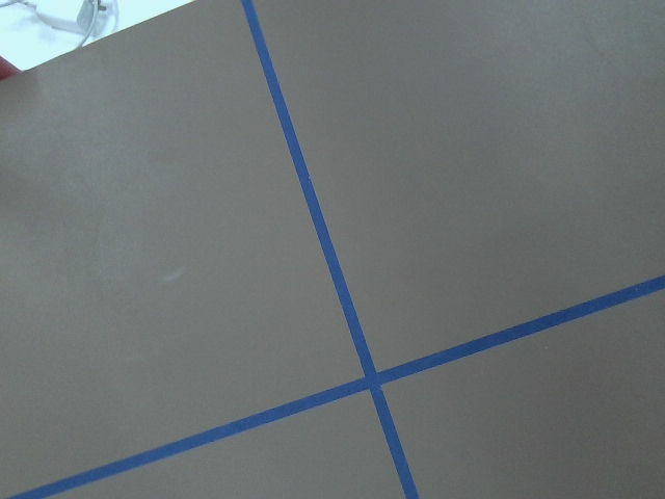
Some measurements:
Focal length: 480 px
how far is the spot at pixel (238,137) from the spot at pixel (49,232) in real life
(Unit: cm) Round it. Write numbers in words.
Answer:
Twenty centimetres.
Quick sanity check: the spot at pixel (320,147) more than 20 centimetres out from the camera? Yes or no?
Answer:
Yes.
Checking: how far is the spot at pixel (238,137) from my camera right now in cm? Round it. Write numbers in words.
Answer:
Forty-five centimetres.
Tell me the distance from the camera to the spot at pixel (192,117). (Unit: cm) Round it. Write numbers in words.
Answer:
Forty-six centimetres.
